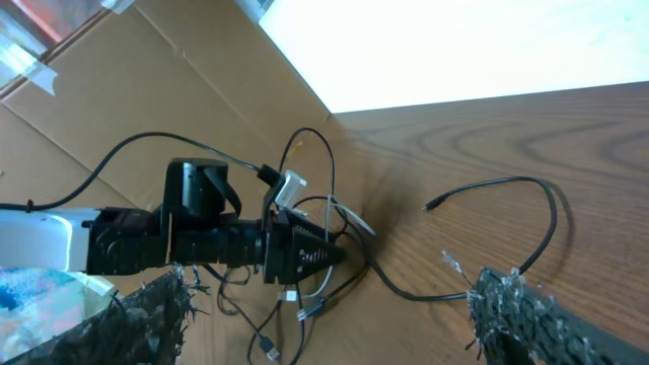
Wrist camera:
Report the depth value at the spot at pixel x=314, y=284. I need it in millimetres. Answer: Roughly 488 millimetres.
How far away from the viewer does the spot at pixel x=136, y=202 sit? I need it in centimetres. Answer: Roughly 88.3 centimetres.
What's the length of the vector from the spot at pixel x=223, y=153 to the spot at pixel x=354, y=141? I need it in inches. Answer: Roughly 15.7 inches.
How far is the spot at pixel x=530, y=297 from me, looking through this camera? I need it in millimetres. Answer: Roughly 71 millimetres.
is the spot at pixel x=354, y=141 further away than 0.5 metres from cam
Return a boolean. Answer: True
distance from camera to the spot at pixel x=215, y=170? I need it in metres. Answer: Roughly 0.368 metres.
